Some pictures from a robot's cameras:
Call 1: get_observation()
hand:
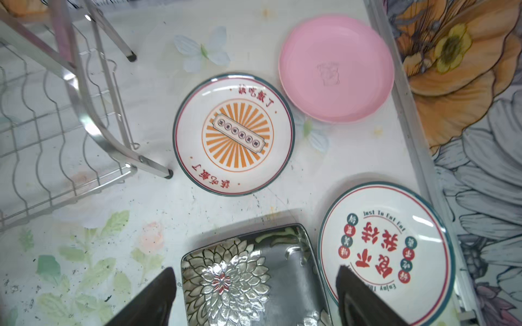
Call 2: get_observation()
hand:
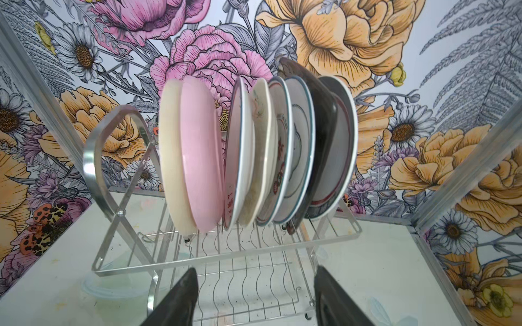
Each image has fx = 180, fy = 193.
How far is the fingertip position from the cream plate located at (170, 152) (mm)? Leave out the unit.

128

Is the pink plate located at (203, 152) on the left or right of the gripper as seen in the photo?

left

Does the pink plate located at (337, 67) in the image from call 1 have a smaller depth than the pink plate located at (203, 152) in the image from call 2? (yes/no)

no

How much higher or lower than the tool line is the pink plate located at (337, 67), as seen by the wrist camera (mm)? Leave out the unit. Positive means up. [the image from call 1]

99

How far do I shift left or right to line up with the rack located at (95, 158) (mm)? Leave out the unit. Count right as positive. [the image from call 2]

-178

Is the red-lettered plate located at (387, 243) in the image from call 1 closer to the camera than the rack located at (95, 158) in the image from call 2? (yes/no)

no

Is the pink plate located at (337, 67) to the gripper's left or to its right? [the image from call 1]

right

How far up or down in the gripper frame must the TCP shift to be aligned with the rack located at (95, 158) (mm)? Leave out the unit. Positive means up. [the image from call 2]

9

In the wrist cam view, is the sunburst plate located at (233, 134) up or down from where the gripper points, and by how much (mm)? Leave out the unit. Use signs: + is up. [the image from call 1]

1

